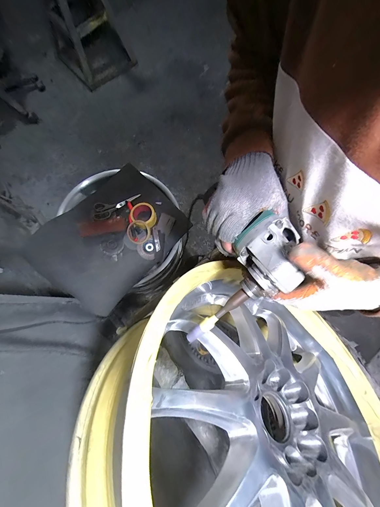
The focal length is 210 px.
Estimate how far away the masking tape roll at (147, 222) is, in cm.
82.5
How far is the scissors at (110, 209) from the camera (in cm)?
84.1
